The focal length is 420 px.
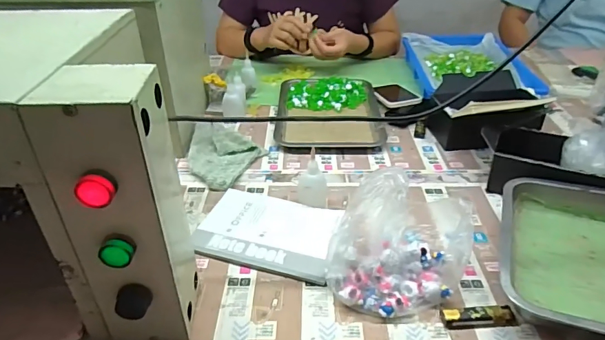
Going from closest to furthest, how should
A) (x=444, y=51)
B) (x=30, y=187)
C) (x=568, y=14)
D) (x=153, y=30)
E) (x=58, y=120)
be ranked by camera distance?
1. (x=58, y=120)
2. (x=30, y=187)
3. (x=153, y=30)
4. (x=444, y=51)
5. (x=568, y=14)

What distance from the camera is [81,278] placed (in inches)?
15.43

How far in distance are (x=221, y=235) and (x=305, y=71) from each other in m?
0.592

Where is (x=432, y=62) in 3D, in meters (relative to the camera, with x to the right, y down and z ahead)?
(0.305, -0.253, 0.998)

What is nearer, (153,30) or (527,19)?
(153,30)

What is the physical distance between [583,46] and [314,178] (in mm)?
1101

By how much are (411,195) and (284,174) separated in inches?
8.14

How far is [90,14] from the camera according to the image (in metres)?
0.543

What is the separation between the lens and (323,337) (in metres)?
0.455

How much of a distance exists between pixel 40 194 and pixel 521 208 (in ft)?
1.879

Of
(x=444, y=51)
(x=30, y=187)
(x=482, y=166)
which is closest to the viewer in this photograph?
(x=30, y=187)

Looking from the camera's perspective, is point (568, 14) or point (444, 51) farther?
point (568, 14)

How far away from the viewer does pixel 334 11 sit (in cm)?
109.6

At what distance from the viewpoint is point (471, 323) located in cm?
46.4

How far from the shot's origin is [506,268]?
18.42 inches

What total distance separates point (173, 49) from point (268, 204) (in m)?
0.304

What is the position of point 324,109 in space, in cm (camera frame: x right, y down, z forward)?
(4.7, -12.9, 89.7)

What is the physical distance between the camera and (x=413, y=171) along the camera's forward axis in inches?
28.22

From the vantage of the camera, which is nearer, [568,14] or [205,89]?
[205,89]

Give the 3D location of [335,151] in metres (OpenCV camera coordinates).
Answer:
(0.059, -0.033, 0.764)

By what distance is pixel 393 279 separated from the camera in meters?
0.497

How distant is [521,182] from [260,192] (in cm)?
37.8

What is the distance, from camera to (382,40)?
45.11 inches
